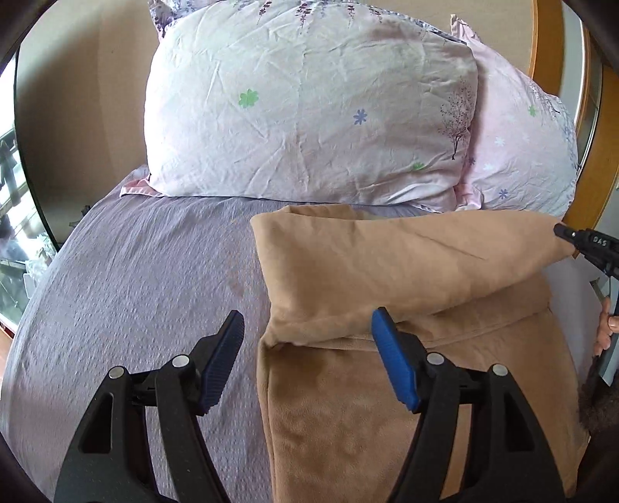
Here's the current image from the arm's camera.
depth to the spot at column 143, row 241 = 24.1 centimetres
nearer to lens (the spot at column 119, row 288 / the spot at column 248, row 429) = the spot at column 248, row 429
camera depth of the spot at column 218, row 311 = 19.5 centimetres
